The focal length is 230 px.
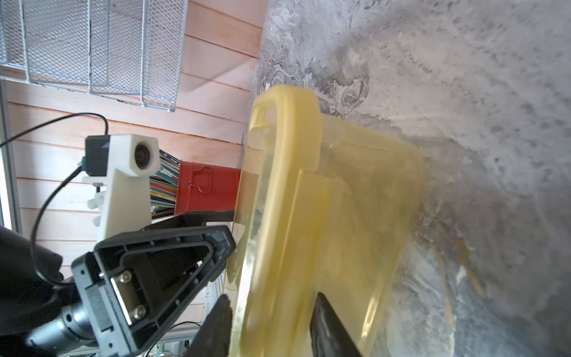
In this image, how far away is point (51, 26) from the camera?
0.32m

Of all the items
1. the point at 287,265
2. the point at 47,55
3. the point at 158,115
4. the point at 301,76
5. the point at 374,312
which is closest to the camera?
the point at 287,265

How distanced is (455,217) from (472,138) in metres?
0.03

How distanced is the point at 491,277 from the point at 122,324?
0.560 feet

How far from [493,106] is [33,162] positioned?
669 mm

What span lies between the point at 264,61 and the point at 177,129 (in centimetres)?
23.6

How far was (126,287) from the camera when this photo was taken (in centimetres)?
12.0

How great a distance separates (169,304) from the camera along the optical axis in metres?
0.12

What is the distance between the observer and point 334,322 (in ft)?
0.25

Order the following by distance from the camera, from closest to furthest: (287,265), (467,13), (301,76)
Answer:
(287,265)
(467,13)
(301,76)

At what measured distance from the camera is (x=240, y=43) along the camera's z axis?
1.525 feet

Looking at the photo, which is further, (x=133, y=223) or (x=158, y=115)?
(x=158, y=115)

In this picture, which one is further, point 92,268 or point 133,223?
point 133,223

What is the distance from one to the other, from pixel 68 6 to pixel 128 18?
7.9 cm

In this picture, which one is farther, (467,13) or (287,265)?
(467,13)

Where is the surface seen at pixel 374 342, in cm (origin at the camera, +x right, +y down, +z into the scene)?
(5.2, 8.9, 13.8)

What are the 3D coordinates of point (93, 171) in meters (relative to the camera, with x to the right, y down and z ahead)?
(-0.135, -0.005, 0.154)

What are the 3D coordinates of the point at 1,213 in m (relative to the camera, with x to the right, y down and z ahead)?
(-0.543, 0.063, 0.405)

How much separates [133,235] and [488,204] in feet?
0.57

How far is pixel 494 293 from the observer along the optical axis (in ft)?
0.30

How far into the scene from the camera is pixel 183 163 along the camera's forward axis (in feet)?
1.18

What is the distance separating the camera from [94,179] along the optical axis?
0.15m

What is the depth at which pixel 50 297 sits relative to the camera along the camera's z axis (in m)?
0.15
